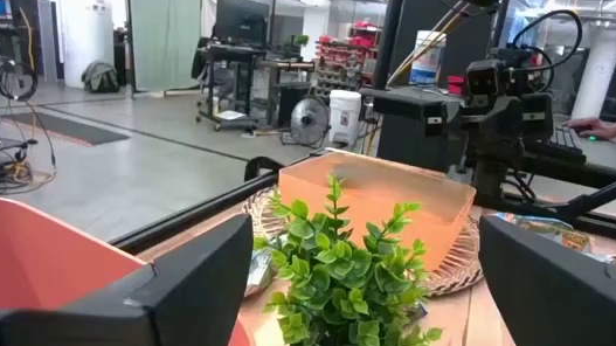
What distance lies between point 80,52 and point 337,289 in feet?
17.416

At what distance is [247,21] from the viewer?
3.971 m

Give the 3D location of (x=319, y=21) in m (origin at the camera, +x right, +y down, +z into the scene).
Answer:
(0.152, -1.898, 4.695)

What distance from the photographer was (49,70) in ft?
15.034

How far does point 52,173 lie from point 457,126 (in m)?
2.831

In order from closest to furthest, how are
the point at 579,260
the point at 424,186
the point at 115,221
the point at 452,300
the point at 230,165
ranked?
the point at 579,260
the point at 452,300
the point at 424,186
the point at 115,221
the point at 230,165

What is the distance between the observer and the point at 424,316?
1.279 ft

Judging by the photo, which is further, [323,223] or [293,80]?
[293,80]

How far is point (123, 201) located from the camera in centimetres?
232.3

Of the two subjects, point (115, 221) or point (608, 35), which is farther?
point (608, 35)

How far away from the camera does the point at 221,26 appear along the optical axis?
3.894 m

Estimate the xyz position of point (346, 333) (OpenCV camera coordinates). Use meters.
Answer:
(0.025, 0.102, 0.241)

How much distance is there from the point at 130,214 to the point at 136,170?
677mm

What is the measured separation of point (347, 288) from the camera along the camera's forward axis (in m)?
0.228

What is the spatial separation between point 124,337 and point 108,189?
106.48 inches

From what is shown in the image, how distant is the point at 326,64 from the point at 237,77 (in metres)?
1.015

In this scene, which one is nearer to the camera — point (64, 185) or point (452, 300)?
point (452, 300)

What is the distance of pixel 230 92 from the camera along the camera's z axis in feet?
14.280

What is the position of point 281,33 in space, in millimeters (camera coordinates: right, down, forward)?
(-336, -1785, 4820)

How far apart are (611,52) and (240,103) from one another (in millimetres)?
4138

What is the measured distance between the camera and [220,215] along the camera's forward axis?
1.864 ft

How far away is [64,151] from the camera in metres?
3.028

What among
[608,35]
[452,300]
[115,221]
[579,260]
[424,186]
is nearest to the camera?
[579,260]
